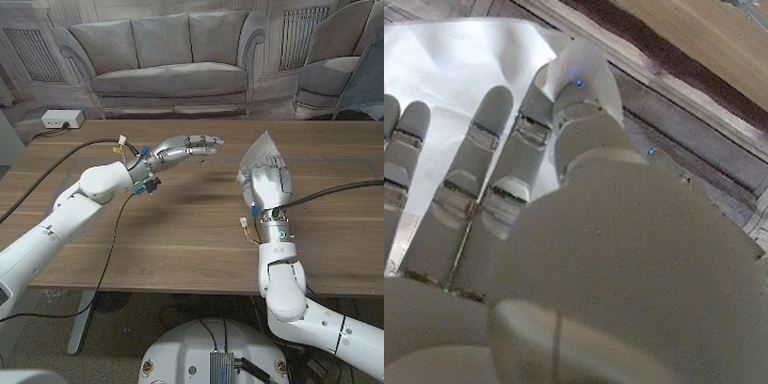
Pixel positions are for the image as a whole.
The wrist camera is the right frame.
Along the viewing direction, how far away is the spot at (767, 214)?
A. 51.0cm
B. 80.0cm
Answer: B
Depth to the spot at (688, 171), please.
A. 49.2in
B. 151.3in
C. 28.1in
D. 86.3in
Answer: C
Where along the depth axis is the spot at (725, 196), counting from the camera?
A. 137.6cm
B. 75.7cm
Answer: B
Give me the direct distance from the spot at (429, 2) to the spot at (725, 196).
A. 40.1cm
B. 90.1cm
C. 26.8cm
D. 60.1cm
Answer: D
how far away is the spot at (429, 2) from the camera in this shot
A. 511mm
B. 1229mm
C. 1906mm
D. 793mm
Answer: A
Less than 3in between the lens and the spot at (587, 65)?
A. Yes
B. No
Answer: B
